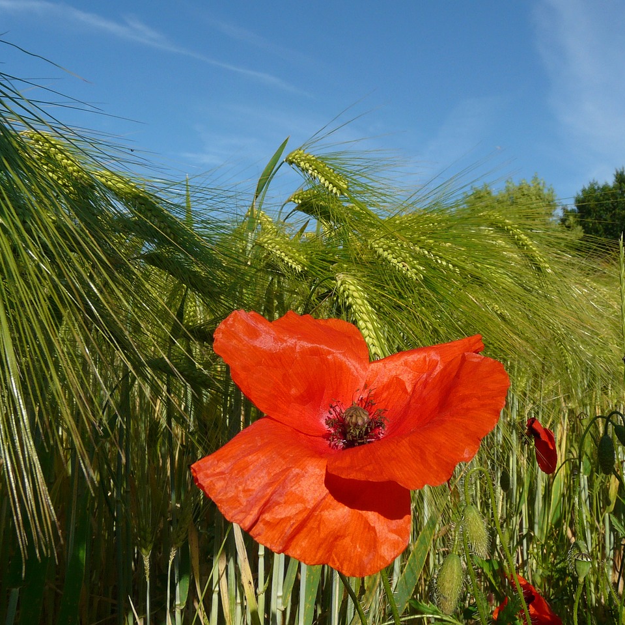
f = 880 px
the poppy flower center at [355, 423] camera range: 235 millimetres
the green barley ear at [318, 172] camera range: 454 millimetres
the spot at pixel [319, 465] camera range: 214 millimetres
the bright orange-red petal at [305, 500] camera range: 209 millimetres
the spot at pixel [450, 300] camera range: 357 millimetres
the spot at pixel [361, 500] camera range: 211 millimetres
